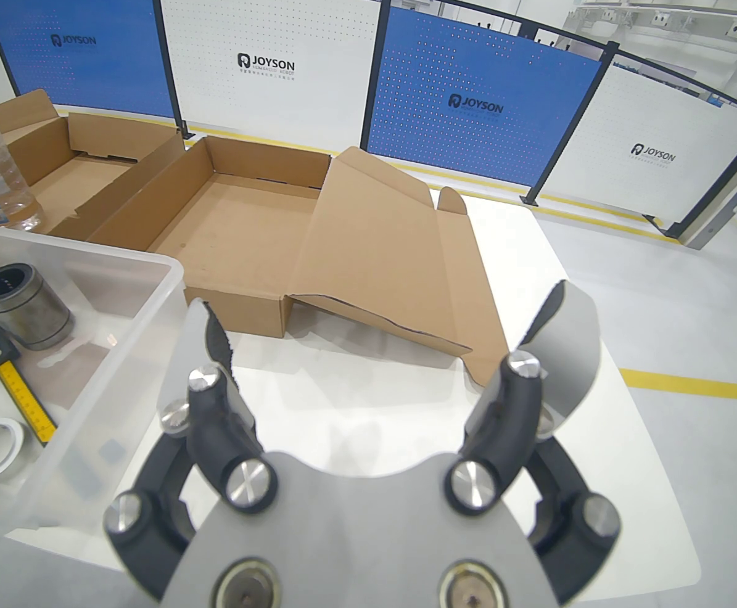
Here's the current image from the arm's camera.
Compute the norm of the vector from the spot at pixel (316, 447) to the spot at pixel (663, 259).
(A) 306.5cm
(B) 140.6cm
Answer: (A)
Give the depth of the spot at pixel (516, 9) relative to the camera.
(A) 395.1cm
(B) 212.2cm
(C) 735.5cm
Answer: (B)
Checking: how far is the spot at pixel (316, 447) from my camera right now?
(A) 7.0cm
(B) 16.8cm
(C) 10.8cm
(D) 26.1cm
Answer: (D)
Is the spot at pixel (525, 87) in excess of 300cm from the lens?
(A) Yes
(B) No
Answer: (B)
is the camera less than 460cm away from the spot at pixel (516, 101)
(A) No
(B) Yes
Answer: (B)
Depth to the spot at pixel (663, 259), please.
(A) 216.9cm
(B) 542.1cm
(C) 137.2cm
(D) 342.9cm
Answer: (A)
